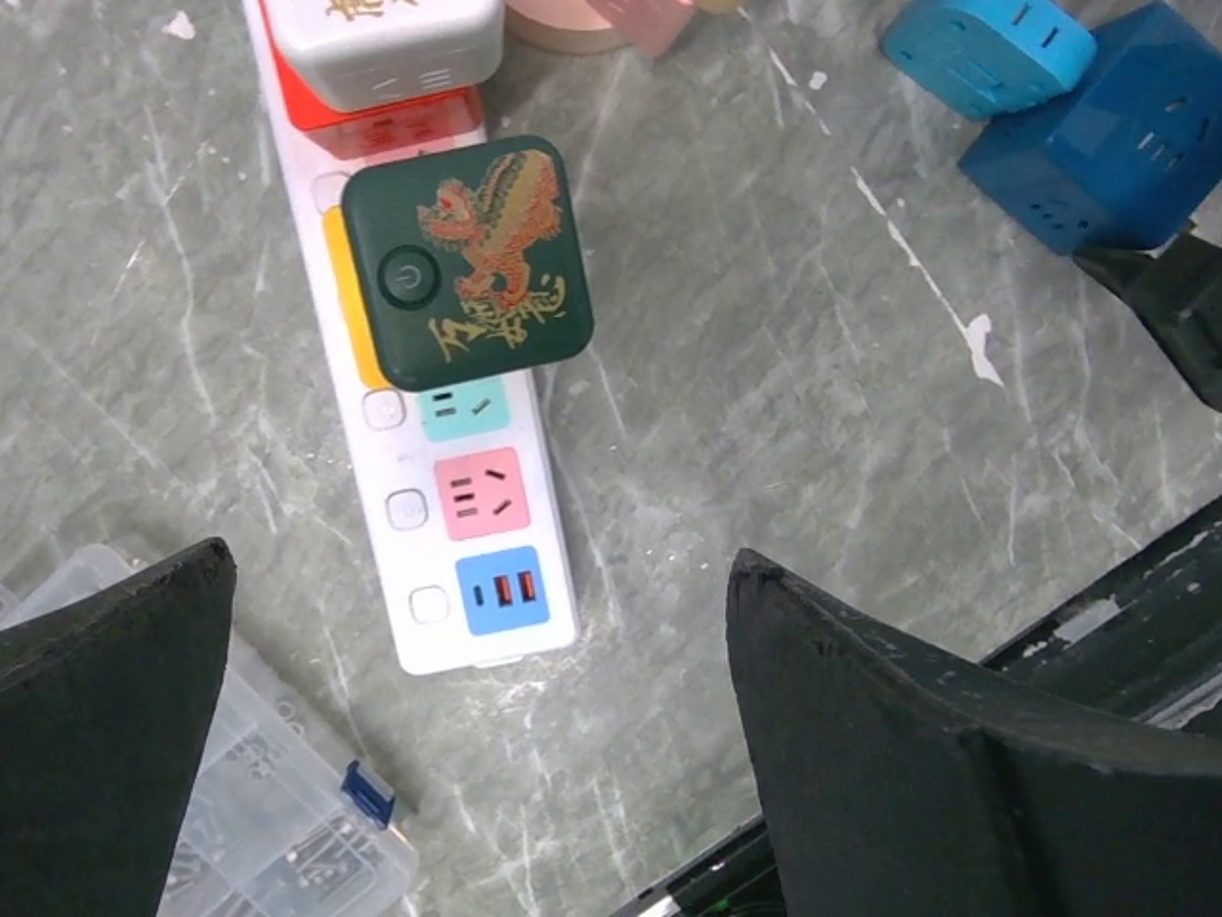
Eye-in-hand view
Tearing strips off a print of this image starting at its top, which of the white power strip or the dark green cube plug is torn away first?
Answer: the dark green cube plug
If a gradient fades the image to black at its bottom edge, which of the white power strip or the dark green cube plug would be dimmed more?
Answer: the white power strip
